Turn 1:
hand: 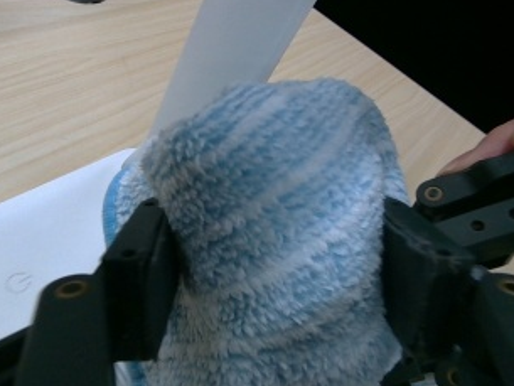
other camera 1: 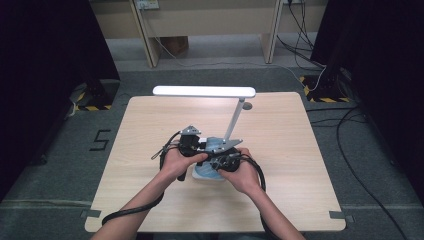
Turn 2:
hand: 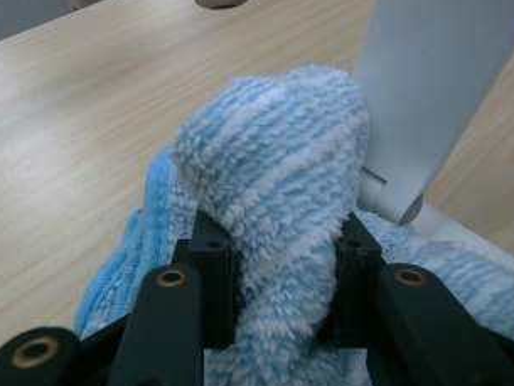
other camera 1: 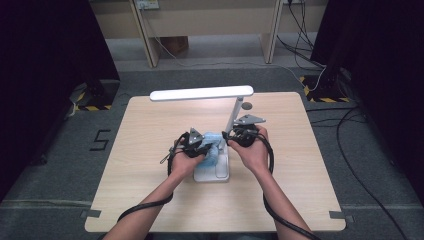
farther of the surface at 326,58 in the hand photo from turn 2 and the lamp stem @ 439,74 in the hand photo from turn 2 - the surface at 326,58 in the hand photo from turn 2
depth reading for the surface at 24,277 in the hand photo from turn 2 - 0.156 meters
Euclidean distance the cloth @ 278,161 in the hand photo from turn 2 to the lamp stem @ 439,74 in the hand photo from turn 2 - 0.055 meters
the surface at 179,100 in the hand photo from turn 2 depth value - 0.232 meters
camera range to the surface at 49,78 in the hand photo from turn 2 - 0.254 meters
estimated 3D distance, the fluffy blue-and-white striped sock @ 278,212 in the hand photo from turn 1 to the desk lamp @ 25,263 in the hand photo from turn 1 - 0.144 meters
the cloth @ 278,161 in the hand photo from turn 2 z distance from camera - 0.088 meters
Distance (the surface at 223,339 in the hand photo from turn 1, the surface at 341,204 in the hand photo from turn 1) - 0.042 meters
